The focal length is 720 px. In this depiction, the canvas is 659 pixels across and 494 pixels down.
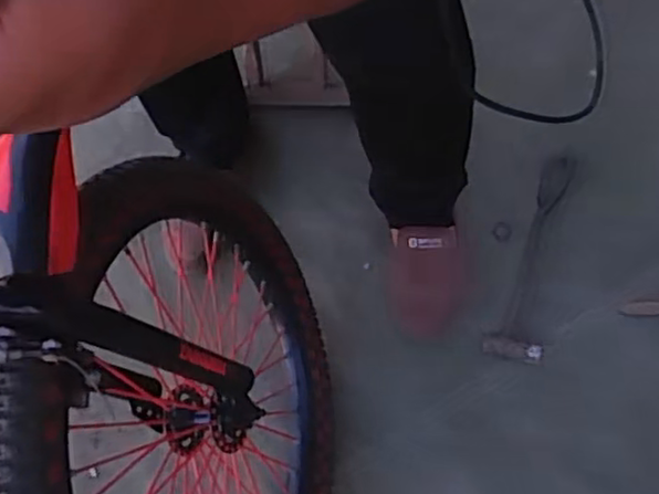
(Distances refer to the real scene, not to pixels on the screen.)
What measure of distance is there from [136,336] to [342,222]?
495mm

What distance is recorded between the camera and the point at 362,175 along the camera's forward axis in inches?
39.55

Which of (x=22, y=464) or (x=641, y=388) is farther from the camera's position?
(x=641, y=388)

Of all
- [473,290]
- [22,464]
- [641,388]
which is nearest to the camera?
[22,464]

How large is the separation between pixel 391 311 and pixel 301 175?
0.757ft

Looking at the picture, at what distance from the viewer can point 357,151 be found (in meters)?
1.01

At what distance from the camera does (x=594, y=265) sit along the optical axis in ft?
3.04

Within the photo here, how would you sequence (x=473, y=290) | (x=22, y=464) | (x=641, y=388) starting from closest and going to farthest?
(x=22, y=464) → (x=641, y=388) → (x=473, y=290)

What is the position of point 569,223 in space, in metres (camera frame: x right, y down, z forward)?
(0.326, -0.032, 0.965)

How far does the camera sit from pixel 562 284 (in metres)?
0.92

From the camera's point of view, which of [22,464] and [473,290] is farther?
[473,290]

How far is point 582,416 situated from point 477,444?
0.418 ft

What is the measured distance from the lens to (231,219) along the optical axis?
80.3 centimetres

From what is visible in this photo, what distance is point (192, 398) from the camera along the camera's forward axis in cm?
70.6

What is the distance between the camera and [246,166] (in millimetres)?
998

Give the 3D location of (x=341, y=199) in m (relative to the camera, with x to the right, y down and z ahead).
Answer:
(0.018, -0.066, 1.004)

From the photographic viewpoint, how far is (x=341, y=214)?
1.00m

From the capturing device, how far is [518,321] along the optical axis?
2.972ft

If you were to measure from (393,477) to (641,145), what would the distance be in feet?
1.87

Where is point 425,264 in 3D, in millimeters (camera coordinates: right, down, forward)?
(126, 23, 941)

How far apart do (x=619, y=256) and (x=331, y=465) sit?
1.474 feet

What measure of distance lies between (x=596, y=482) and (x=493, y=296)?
24.8 cm
